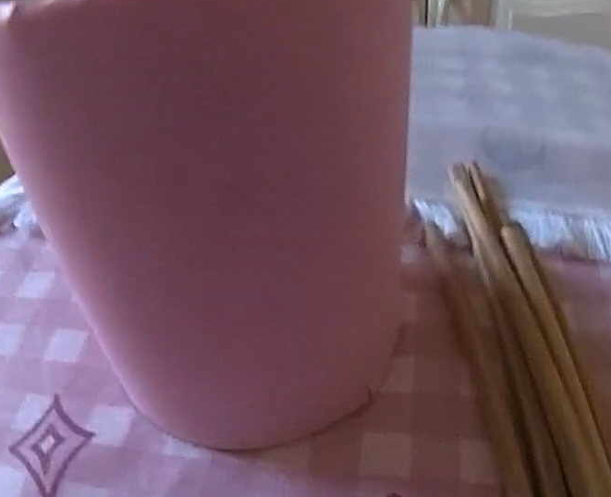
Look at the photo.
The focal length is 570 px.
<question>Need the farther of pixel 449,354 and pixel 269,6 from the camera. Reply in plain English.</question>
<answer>Pixel 449,354 sits farther back.</answer>
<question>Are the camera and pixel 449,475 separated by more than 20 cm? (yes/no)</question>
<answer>No</answer>
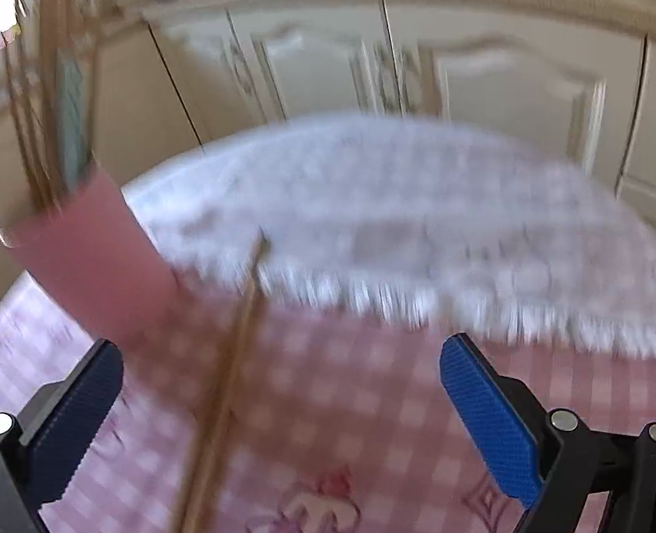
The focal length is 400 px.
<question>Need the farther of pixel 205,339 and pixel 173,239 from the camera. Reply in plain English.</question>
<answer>Pixel 173,239 sits farther back.</answer>
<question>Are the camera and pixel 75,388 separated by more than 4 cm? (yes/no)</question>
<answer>Yes</answer>
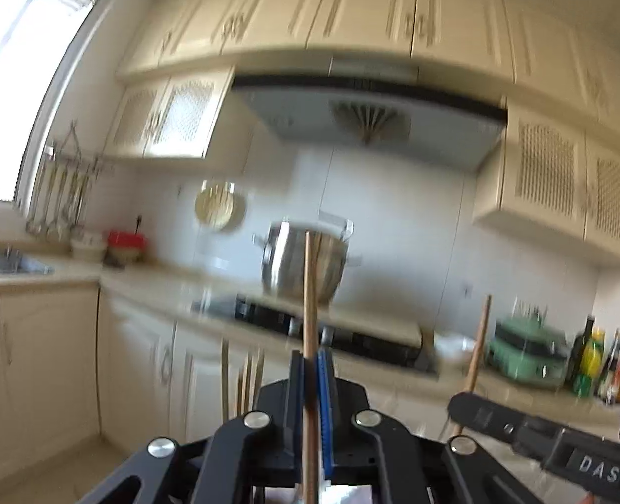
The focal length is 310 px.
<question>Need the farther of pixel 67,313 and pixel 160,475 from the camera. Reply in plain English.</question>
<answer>Pixel 67,313 sits farther back.</answer>
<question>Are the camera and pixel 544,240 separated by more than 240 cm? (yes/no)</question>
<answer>No</answer>
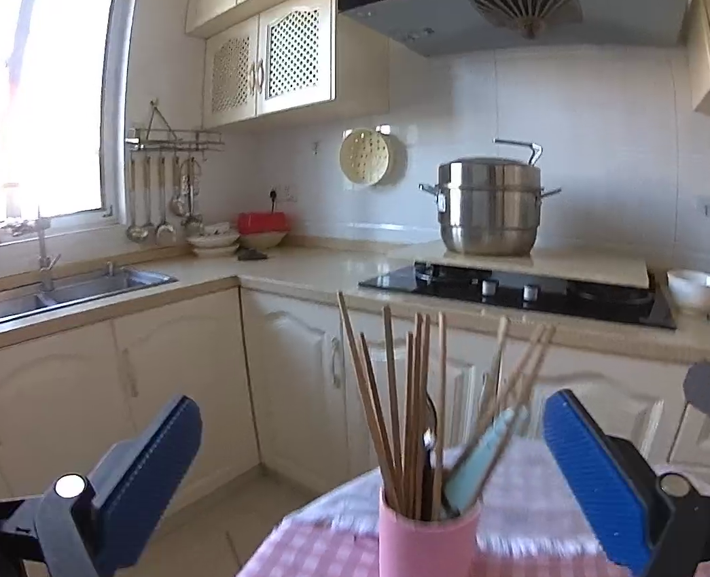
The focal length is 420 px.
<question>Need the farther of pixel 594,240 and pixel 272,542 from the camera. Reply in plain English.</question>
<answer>Pixel 594,240 sits farther back.</answer>
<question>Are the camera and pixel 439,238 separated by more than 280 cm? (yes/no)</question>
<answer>No</answer>
